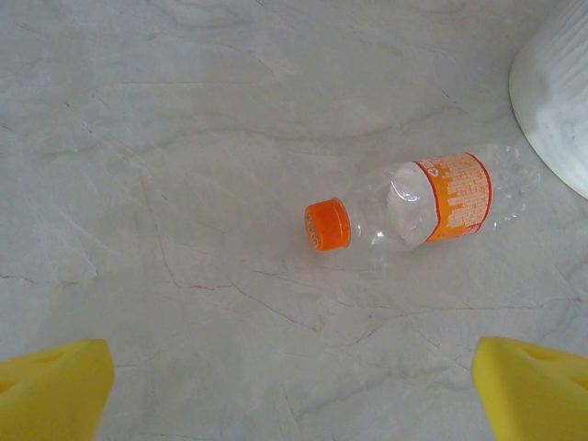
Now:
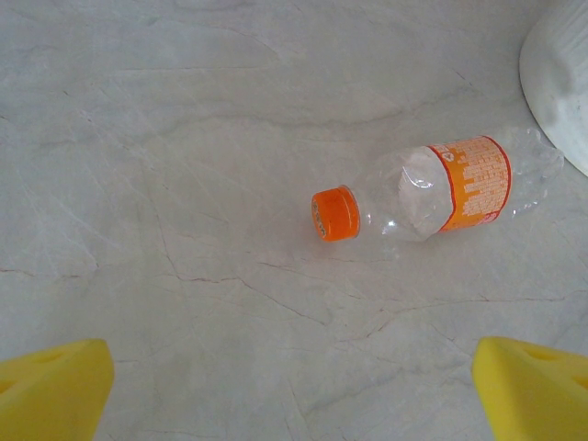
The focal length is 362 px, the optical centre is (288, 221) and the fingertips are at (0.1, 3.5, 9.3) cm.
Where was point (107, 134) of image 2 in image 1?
[107, 145]
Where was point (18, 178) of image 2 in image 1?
[20, 187]
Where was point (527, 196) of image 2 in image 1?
[507, 209]
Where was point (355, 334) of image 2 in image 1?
[345, 340]
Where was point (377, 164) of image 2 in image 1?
[367, 178]
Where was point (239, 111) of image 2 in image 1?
[235, 125]
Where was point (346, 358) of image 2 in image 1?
[337, 363]
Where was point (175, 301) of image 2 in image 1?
[173, 308]
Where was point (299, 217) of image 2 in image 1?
[292, 227]
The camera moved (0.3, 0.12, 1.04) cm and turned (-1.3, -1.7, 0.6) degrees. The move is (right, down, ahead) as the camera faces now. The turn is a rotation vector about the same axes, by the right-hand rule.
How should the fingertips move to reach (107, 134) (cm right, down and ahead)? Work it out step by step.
In image 1: (107, 145)
Lens distortion: small
With the camera's turn undone = (107, 145) rotated by (1.3, 1.7, -0.6) degrees = (119, 139)
Parallax in x = 119 - 107 = 12 px
Pixels from centre = 119 - 288 = -169 px
Depth = (focal length × move right - pixels from centre × move ahead) / parallax = (362 × 0.3 - (-169) × 1.04) / 12 = (108.6 - (-175.76)) / 12 = 284.36 / 12 = 23.7 cm
Right of the camera ≈ -12.0 cm
Down from the camera ≈ -5.8 cm
From the fingertips = (right, down, depth) - fingertips = (-12.0, -5.8, 23.7) - (0.1, 3.5, 9.3) = (-12.1, -9.3, 14.4) cm
Is that point where the fingertips would close? no
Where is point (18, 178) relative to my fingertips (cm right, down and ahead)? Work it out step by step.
In image 1: (20, 187)
Lens distortion: small
With the camera's turn undone = (20, 187) rotated by (1.3, 1.7, -0.6) degrees = (35, 182)
Parallax in x = 35 - 18 = 17 px
Pixels from centre = 35 - 288 = -253 px
Depth = (focal length × move right - pixels from centre × move ahead) / parallax = (362 × 0.3 - (-253) × 1.04) / 17 = (108.6 - (-263.12)) / 17 = 371.72 / 17 = 21.9 cm
Right of the camera ≈ -16.6 cm
Down from the camera ≈ -2.6 cm
From the fingertips = (right, down, depth) - fingertips = (-16.6, -2.6, 21.9) - (0.1, 3.5, 9.3) = (-16.7, -6.1, 12.6) cm
Is that point where the fingertips would close? no
